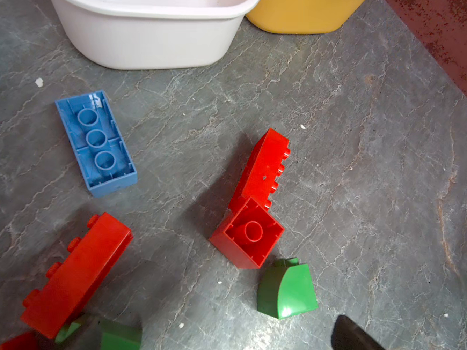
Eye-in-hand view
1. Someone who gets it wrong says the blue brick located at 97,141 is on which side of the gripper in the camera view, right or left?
Right.
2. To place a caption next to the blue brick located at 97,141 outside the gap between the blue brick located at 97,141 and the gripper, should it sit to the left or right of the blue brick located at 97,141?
Left.
